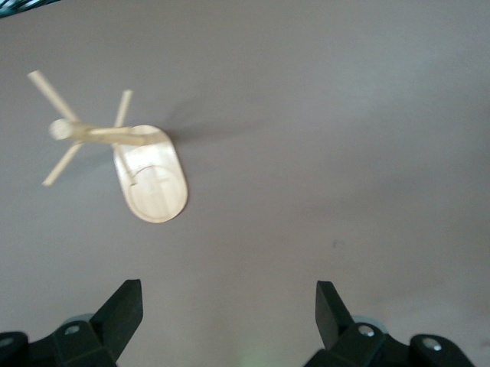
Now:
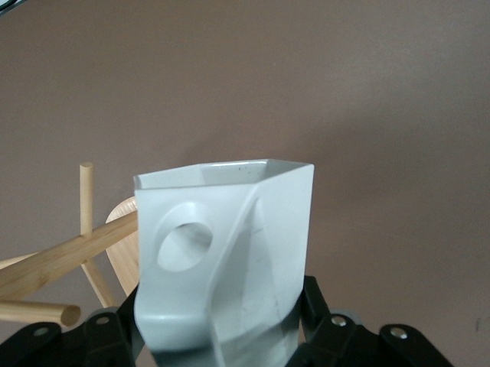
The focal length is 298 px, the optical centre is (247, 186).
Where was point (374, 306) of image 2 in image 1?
[276, 223]
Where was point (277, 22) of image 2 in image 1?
[247, 39]
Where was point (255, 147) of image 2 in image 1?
[220, 111]
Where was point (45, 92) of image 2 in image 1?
[95, 51]
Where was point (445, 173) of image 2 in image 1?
[330, 148]
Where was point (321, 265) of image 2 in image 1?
[248, 192]
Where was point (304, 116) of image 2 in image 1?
[253, 98]
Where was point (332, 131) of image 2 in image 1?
[268, 111]
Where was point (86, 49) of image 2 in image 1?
[127, 30]
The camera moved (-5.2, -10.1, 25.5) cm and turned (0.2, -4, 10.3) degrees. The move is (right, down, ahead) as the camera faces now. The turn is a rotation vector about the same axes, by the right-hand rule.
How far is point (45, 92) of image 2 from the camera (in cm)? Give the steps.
In image 1: (95, 51)
Lens distortion: small
Without the rotation = (95, 51) rotated by (-0.2, 4, -10.3) degrees = (100, 83)
Disparity in x = 100 - 45 = 55 px
Pixels from centre = 100 - 247 = -147 px
Depth = (focal length * move right - pixels from centre * move ahead) / disparity = (298 * (-5.2) - (-147) * 25.5) / 55 = (-1549.6 - (-3748.5)) / 55 = 2198.9 / 55 = 40.0 cm
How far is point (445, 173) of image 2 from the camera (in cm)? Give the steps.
In image 1: (330, 148)
Lens distortion: small
Without the rotation = (330, 148) rotated by (-0.2, 4, -10.3) degrees = (344, 132)
Disparity in x = 344 - 445 = -101 px
Pixels from centre = 344 - 247 = 97 px
Depth = (focal length * move right - pixels from centre * move ahead) / disparity = (298 * (-5.2) - 97 * 25.5) / (-101) = (-1549.6 - 2473.5) / (-101) = -4023.1 / (-101) = 39.8 cm
